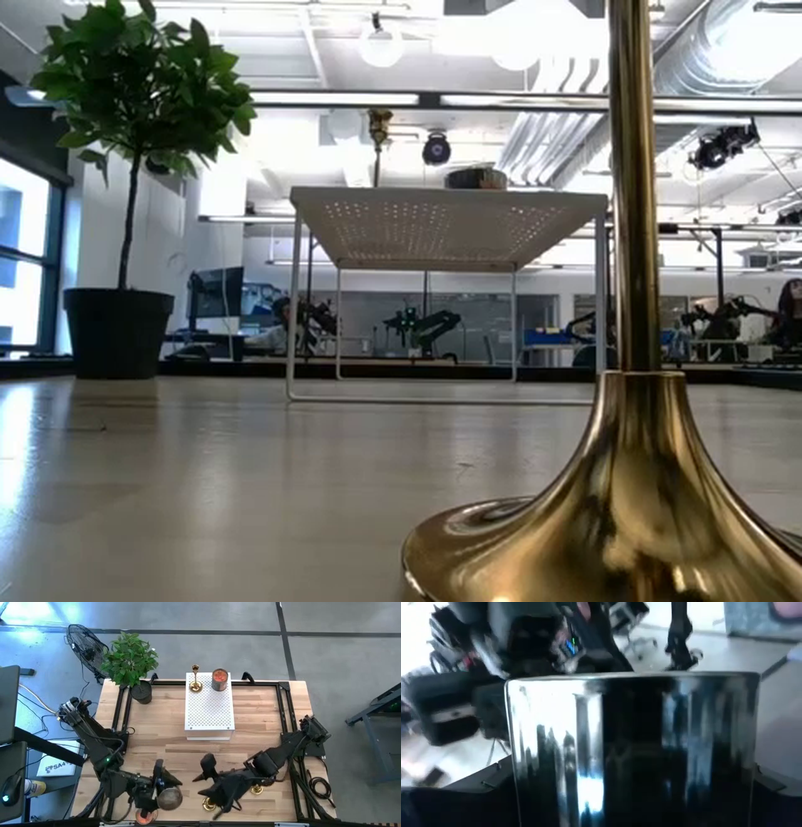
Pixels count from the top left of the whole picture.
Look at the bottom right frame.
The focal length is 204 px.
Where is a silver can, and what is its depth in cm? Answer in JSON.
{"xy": [633, 746], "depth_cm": 5.7}
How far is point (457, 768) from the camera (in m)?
3.570
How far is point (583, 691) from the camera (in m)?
0.055
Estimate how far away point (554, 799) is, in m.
0.061
